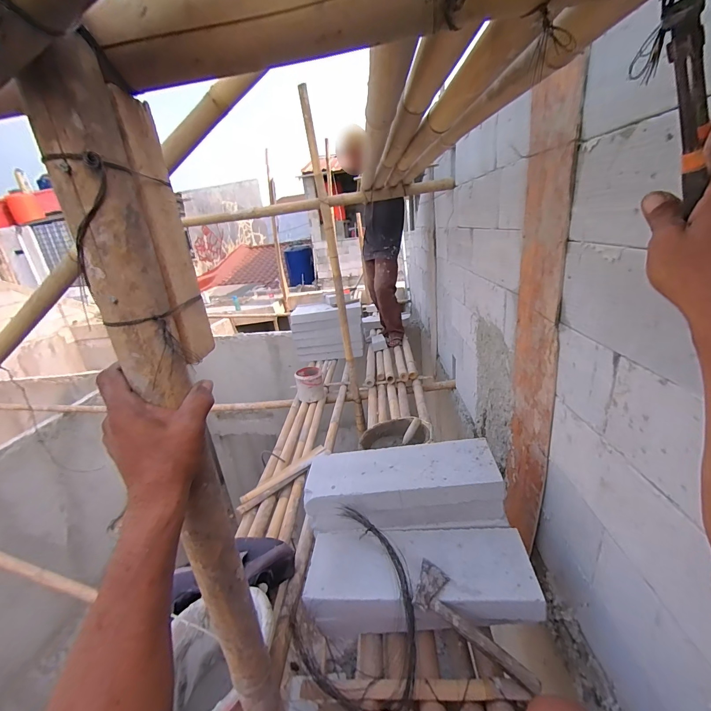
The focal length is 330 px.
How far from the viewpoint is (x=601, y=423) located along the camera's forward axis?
2.369ft

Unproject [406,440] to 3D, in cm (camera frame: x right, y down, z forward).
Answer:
(21.4, 35.3, 136.1)

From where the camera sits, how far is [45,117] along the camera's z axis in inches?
9.46

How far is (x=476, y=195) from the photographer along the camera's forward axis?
1.434 metres

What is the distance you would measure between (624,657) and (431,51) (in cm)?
123.5

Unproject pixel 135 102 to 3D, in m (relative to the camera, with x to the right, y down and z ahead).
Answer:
(-0.209, -0.240, 0.310)

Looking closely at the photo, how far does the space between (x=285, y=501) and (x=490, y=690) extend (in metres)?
0.936

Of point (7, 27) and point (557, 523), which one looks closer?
point (7, 27)

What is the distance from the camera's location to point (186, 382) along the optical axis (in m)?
0.348

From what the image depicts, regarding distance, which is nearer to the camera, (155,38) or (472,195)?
(155,38)

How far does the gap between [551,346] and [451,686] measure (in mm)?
869

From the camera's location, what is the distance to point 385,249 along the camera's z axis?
258.2 cm

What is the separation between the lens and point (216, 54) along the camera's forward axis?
261 mm

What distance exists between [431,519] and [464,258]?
49.70 inches

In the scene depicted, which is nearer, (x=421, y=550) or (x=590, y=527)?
(x=590, y=527)

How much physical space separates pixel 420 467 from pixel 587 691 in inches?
26.18

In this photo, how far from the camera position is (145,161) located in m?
0.315

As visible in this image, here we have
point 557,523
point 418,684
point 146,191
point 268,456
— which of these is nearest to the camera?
point 146,191

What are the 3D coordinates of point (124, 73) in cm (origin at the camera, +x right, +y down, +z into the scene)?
(-19.6, -23.9, 27.7)

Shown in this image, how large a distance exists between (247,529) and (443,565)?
83.0 centimetres

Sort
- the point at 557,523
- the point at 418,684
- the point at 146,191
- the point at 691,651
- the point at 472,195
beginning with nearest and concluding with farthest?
1. the point at 146,191
2. the point at 691,651
3. the point at 418,684
4. the point at 557,523
5. the point at 472,195

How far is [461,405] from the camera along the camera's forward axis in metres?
2.034

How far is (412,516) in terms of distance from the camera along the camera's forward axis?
103.0 centimetres
